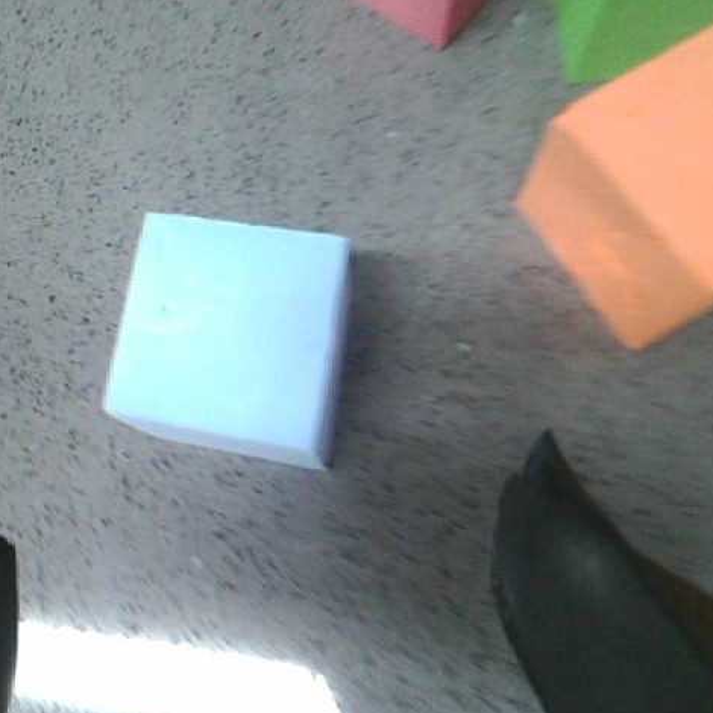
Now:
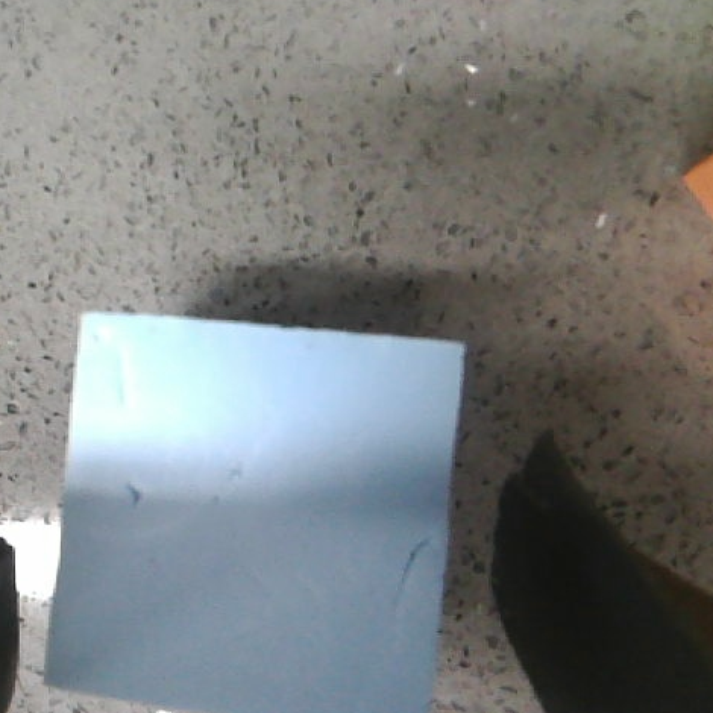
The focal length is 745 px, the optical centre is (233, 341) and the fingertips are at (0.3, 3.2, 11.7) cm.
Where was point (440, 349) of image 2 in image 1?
[333, 239]
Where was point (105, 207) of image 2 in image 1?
[160, 200]
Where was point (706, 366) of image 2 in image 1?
[529, 317]
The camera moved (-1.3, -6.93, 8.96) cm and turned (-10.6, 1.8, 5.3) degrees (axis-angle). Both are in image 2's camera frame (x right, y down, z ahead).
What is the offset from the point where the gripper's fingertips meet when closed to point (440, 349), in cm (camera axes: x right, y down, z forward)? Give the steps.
Same point in image 1: (333, 239)
Lens distortion: small
Without the rotation = (333, 239) rotated by (10.6, -1.8, -5.3) degrees = (296, 86)
Parallax in y = 86 − 349 = -263 px
Pixels from centre = 86 − 341 = -255 px
Depth = (focal length × move down − pixels from centre × move ahead) / parallax = (745 × (-6.93) − (-255) × 8.96) / (-263) = (-5162.85 − (-2284.8)) / (-263) = -2878.05 / (-263) = 10.9 cm
Right of the camera = (x − centre x) × depth / focal length = (440 − 233) × 10.9 / 745 = 3.0 cm
Down from the camera = (y − centre y) × depth / focal length = (349 − 341) × 10.9 / 745 = 0.1 cm
Offset = (right, down, depth) − fingertips = (3.0, 0.1, 10.9) − (0.3, 3.2, 11.7) = (2.7, -3.1, -0.8) cm
Between the fingers? no
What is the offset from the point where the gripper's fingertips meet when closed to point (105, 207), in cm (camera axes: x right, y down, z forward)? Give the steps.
Same point in image 1: (160, 200)
Lens distortion: small
Without the rotation = (160, 200) rotated by (10.6, -1.8, -5.3) degrees = (112, 59)
Parallax in y = 59 − 207 = -148 px
Pixels from centre = 59 − 341 = -282 px
Depth = (focal length × move down − pixels from centre × move ahead) / parallax = (745 × (-6.93) − (-282) × 8.96) / (-148) = (-5162.85 − (-2526.72)) / (-148) = -2636.13 / (-148) = 17.8 cm
Right of the camera = (x − centre x) × depth / focal length = (105 − 233) × 17.8 / 745 = -3.1 cm
Down from the camera = (y − centre y) × depth / focal length = (207 − 341) × 17.8 / 745 = -3.2 cm
Offset = (right, down, depth) − fingertips = (-3.1, -3.2, 17.8) − (0.3, 3.2, 11.7) = (-3.4, -6.4, 6.1) cm
Between the fingers? no
